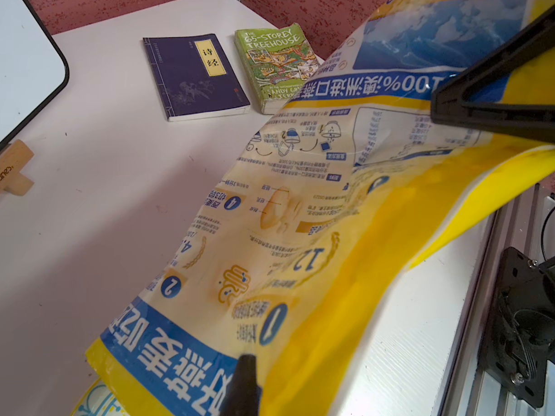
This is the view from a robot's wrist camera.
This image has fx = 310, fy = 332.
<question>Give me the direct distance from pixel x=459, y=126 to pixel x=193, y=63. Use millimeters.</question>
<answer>The distance is about 463 mm.</answer>
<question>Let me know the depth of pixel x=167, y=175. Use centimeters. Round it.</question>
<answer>Close to 39 cm.</answer>
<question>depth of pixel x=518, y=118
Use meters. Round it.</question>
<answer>Roughly 0.13 m from the viewpoint.</answer>
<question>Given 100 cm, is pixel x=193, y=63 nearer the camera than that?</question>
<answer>Yes.</answer>
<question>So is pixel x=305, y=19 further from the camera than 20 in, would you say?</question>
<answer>Yes.</answer>
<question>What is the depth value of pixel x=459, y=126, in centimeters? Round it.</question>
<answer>That's 15 cm.</answer>
